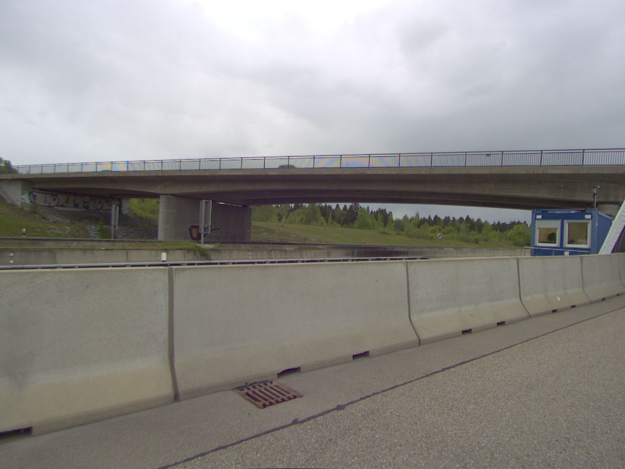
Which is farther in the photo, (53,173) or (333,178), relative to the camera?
(53,173)

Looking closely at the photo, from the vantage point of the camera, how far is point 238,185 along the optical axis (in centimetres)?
3964

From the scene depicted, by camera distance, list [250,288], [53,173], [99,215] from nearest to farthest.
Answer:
[250,288]
[53,173]
[99,215]

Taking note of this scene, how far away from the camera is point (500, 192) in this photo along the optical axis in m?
31.5

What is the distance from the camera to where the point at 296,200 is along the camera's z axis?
159ft

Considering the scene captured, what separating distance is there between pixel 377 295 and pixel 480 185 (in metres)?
29.9

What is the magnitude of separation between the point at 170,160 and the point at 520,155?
32438mm

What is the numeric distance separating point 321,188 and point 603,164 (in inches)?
837

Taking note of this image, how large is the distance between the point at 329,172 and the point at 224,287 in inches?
1218

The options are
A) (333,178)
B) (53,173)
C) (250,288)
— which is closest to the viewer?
(250,288)

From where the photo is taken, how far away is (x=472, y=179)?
32.2m

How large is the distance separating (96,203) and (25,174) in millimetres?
9734

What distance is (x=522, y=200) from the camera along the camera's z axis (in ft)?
117

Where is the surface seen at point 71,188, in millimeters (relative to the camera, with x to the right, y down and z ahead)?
(-35375, -6465, 54712)

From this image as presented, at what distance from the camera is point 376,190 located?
131 ft

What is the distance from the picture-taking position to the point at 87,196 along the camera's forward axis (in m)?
56.4

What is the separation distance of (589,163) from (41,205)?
2444 inches

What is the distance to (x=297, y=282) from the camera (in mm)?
4479

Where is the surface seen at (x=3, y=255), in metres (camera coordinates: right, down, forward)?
(-13.93, 0.92, 16.63)

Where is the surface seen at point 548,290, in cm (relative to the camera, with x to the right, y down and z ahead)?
(519, 120, 878)

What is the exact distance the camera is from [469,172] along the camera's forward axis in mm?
30306

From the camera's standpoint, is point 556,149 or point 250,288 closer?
point 250,288

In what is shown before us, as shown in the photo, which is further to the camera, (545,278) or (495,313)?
(545,278)
